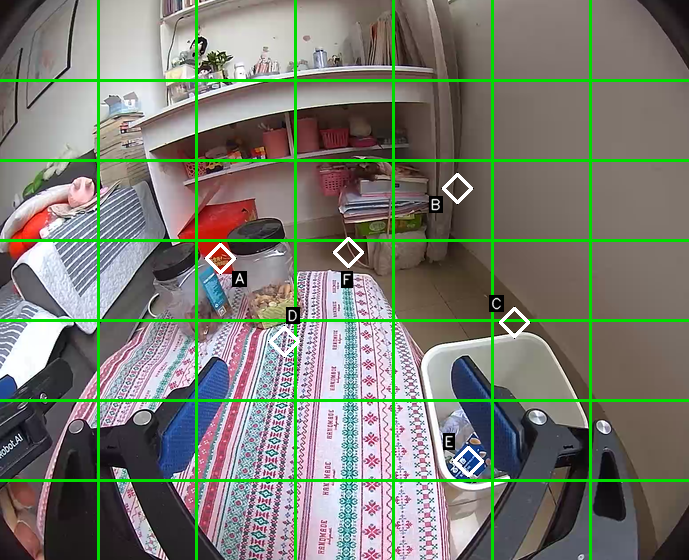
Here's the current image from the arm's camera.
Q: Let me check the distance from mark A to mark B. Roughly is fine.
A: 963mm.
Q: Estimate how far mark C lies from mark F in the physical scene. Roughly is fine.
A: 750mm.
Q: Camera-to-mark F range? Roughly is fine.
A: 1214mm.
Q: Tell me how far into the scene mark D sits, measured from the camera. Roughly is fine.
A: 432mm.
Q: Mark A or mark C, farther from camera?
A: Mark A.
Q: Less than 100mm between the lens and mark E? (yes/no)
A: No.
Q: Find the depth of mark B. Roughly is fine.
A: 969mm.
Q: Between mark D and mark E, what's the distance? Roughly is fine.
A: 374mm.
